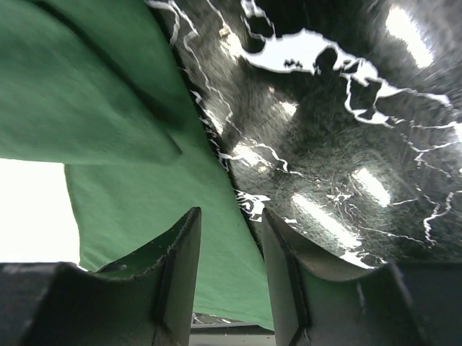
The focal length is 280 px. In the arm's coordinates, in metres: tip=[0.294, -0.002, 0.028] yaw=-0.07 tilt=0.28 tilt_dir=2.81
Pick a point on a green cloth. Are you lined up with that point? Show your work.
Green cloth: at (125, 201)
Spot straight below the gripper: (240, 184)
Offset right in the image ≈ -0.085 m
Offset up in the image ≈ -0.039 m
Image right, in the arm's axes = (cos(yaw), sin(yaw)) = (cos(-0.07), sin(-0.07)) = (0.998, -0.070)
Image up, in the arm's axes = (-sin(yaw), cos(yaw)) = (0.070, 0.998)
Move = offset right · image right + offset up · image up = -0.085 · (0.998, -0.070) + (-0.039) · (0.070, 0.998) = (-0.088, -0.033) m
Goal = tip + move = (0.294, -0.002) + (-0.088, -0.033) = (0.206, -0.035) m
Distance to move = √((-0.088)² + (-0.033)²) = 0.094 m
Lined up (within 0.02 m)? 0.094 ≥ 0.02, so no
